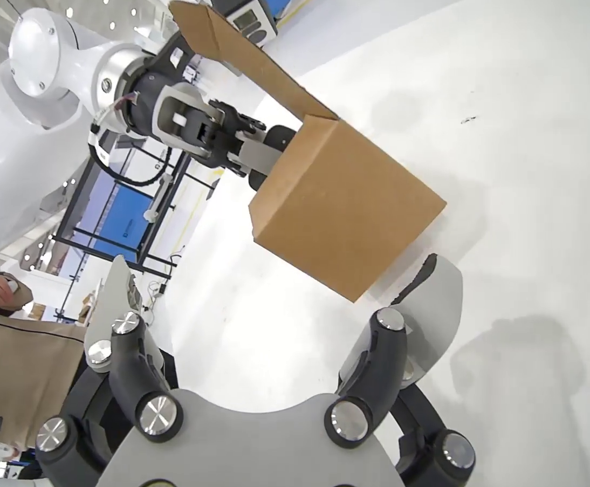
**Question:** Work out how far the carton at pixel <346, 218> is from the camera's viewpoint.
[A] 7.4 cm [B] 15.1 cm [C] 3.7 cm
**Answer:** B

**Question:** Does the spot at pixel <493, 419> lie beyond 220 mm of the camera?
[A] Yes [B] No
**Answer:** B

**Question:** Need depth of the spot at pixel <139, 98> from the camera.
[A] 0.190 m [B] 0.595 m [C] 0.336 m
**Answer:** A

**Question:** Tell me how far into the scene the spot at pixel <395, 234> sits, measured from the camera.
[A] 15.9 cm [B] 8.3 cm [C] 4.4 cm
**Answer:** A

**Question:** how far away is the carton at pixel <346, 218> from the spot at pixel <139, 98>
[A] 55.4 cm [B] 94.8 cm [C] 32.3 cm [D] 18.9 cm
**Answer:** D

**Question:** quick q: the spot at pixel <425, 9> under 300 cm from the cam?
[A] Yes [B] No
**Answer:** A

